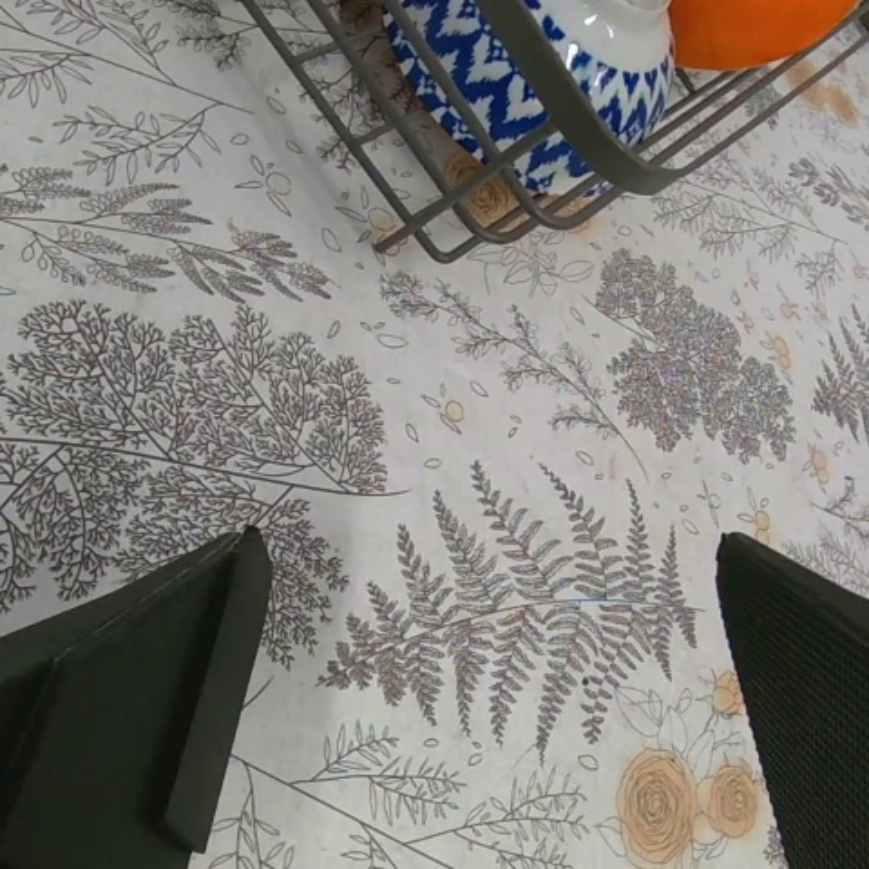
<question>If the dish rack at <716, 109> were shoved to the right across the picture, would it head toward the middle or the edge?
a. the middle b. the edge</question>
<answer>b. the edge</answer>
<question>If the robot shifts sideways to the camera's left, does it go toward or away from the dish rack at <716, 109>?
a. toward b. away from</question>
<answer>b. away from</answer>
